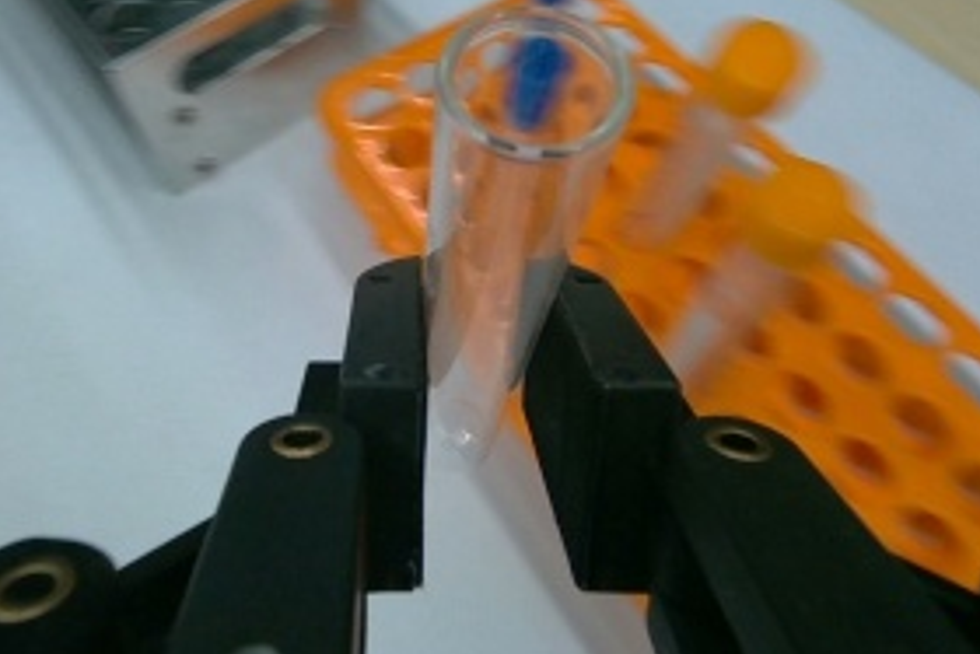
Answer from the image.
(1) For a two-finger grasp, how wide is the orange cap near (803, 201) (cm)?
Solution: Maybe 2.0 centimetres.
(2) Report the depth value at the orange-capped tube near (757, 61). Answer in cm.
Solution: Looks like 16.3 centimetres.
